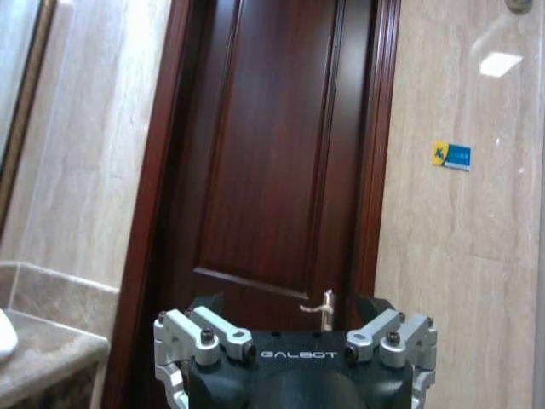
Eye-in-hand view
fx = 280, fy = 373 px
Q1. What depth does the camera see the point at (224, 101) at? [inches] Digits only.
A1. 40.6

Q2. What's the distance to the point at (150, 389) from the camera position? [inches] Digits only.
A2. 34.5

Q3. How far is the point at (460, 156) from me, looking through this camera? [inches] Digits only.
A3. 35.1

